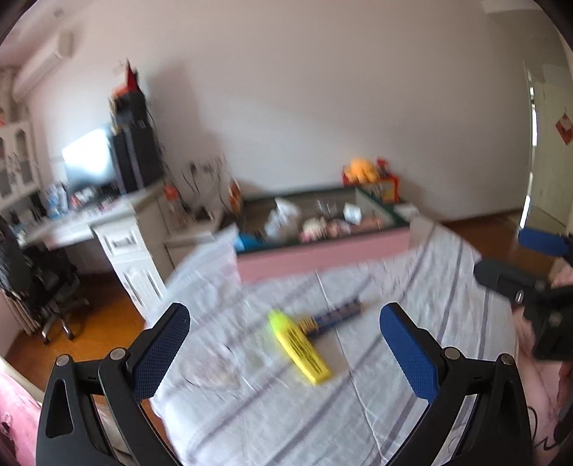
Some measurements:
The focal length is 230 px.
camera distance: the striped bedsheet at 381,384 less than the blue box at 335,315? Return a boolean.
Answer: true
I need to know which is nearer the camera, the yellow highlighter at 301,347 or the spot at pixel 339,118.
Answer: the yellow highlighter at 301,347
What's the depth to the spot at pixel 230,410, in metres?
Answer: 0.161 metres
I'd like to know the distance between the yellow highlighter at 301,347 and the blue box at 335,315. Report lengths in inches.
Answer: 2.1 inches
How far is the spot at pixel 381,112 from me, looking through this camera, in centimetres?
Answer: 128.8 centimetres
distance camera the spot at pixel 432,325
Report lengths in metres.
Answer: 0.215 metres
